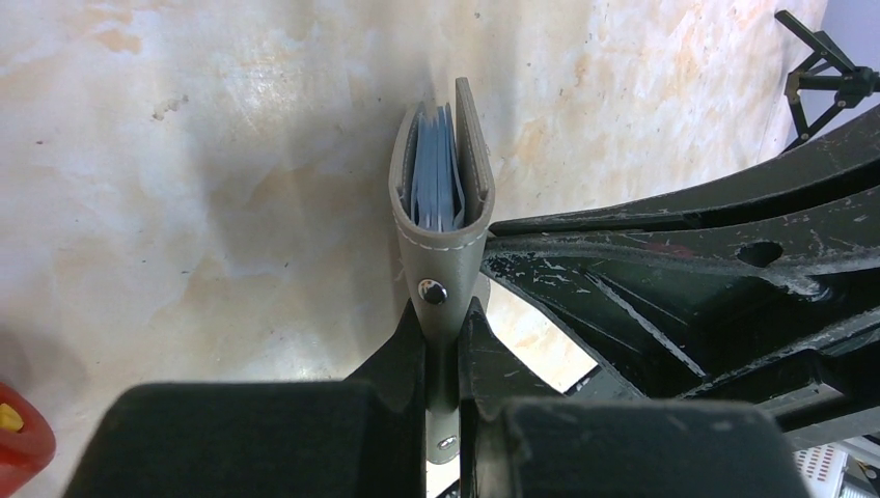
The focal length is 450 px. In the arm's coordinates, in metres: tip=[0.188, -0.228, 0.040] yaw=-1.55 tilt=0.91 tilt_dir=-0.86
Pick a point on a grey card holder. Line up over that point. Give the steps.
Grey card holder: pixel (441, 254)
Spot straight below the gripper: (393, 282)
Error right in the picture ≈ -0.036 m (measured in the arm's xy plane; from this camera angle, the point appears right of the landing spot)
Error up in the picture ≈ 0.037 m
Picture right, in the arm's axes = (cos(yaw), sin(yaw)) = (cos(-1.55), sin(-1.55)) = (0.021, -1.000)
Picture up, in the arm's axes = (-sin(yaw), cos(yaw)) = (1.000, 0.021)
Move = error right × picture right + error up × picture up = -0.036 × (0.021, -1.000) + 0.037 × (1.000, 0.021) = (0.036, 0.037) m
New position = tip + move = (0.188, -0.228) + (0.036, 0.037) = (0.224, -0.191) m
Distance to move = √(0.036² + 0.037²) = 0.052 m
Lined up before moving (within 0.02 m)? 0.052 ≥ 0.02, so no
